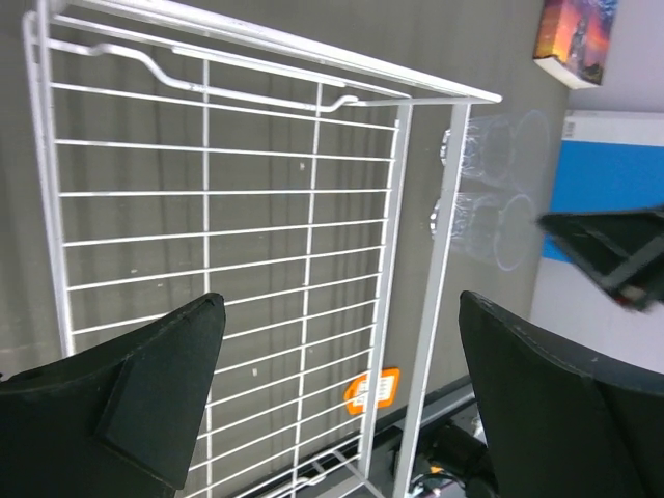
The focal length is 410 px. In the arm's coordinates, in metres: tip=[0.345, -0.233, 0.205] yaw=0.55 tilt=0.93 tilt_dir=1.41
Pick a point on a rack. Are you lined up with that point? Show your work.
Rack: at (176, 111)
Going straight down, the gripper lands at: (171, 236)
Error right in the picture ≈ 0.009 m
Error up in the picture ≈ 0.085 m
Picture right, in the arm's axes = (cos(yaw), sin(yaw)) = (cos(0.55), sin(0.55)) = (0.853, 0.523)
Picture up, in the arm's axes = (-sin(yaw), cos(yaw)) = (-0.523, 0.853)
Move = error right × picture right + error up × picture up = 0.009 × (0.853, 0.523) + 0.085 × (-0.523, 0.853) = (-0.037, 0.077) m
Goal = tip + move = (0.345, -0.233) + (-0.037, 0.077) = (0.308, -0.156) m
Length of the move = √((-0.037)² + 0.077²) = 0.085 m
Lined up (within 0.02 m)? 0.085 ≥ 0.02, so no
